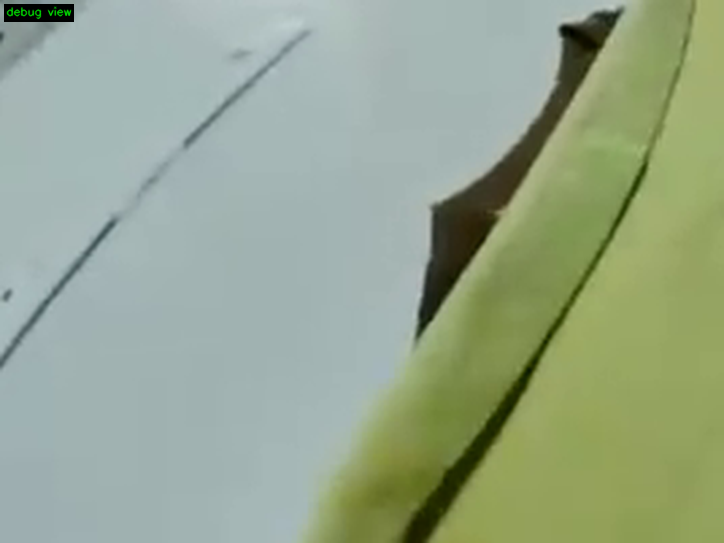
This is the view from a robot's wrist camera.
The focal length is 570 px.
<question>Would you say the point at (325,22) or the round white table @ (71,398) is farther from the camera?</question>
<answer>the point at (325,22)</answer>
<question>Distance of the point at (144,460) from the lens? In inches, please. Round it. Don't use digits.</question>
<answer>seven inches</answer>
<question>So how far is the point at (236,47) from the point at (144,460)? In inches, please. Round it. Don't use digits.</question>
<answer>eleven inches</answer>
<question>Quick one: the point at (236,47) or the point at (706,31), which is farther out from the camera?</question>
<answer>the point at (236,47)</answer>
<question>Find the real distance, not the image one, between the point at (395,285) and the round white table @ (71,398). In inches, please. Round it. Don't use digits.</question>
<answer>five inches</answer>
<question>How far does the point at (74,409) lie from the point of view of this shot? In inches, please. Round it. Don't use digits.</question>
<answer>eight inches</answer>
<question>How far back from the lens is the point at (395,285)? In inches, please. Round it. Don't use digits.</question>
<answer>seven inches</answer>
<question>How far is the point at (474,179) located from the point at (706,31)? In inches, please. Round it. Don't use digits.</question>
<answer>five inches</answer>
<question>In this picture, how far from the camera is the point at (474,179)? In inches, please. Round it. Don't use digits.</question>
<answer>eight inches</answer>
